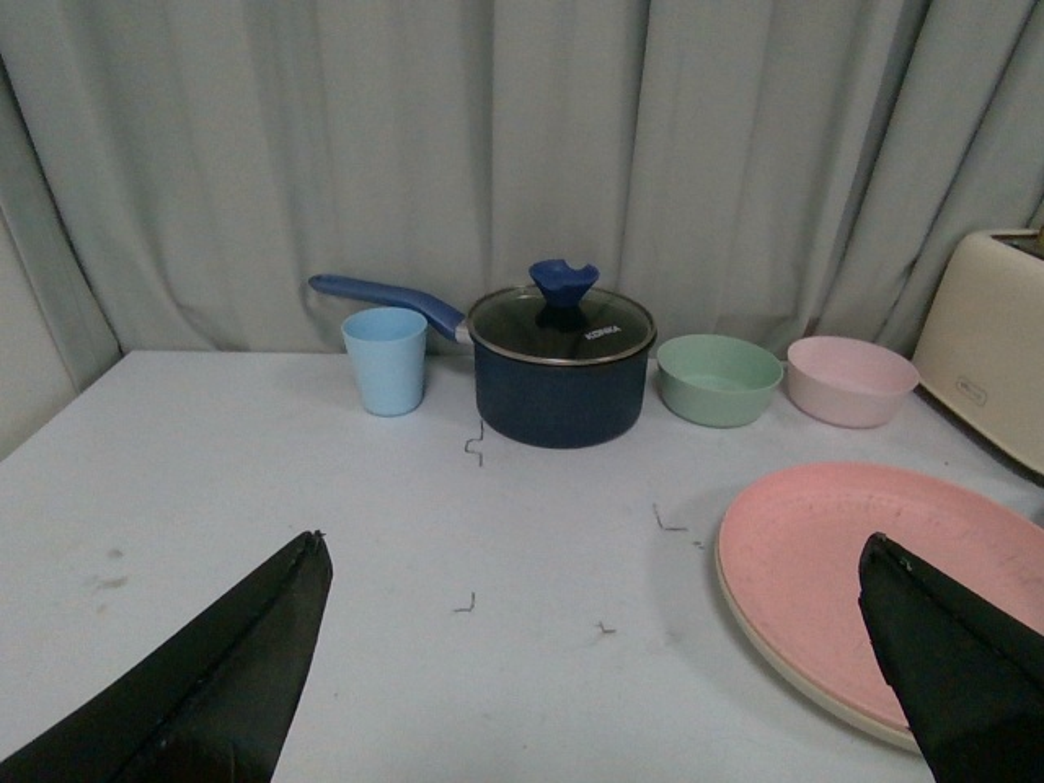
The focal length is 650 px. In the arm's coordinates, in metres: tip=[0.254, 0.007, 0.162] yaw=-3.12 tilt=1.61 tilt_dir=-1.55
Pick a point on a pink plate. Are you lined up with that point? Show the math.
Pink plate: pixel (816, 563)
Where the gripper would land if lowered vertically: below the picture
Gap right in the picture: about 0.202 m
Gap up in the picture: about 0.261 m
Picture right, in the arm's axes = (cos(yaw), sin(yaw)) = (cos(-3.12), sin(-3.12)) = (-1.000, -0.022)
Picture up, in the arm's axes = (-sin(yaw), cos(yaw)) = (0.022, -1.000)
Move = gap right * picture right + gap up * picture up = 0.202 * (-1.000, -0.022) + 0.261 * (0.022, -1.000) = (-0.196, -0.265) m
New position = tip + move = (0.254, 0.007) + (-0.196, -0.265) = (0.058, -0.258) m
Length of the move = sqrt((-0.196)^2 + (-0.265)^2) = 0.330 m
Lined up (within 0.02 m)? 0.330 >= 0.02, so no
